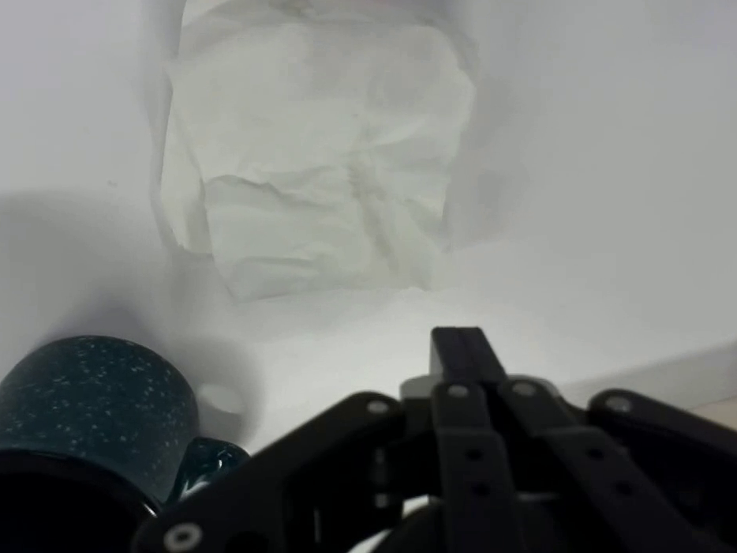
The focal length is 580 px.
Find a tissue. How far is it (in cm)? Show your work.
Location: (319, 150)
Opposite edges: (166, 140), (454, 162)
Size in pixels = sqrt((454 - 166)^2 + (162 - 140)^2) = 289 px
Actual size: about 12.5 cm
Distance from the camera = focal length * actual size / size in pixels = 580 * 12.5 / 289 = 25.1 cm
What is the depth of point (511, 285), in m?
0.29
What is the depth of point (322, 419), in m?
0.12
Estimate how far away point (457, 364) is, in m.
0.14
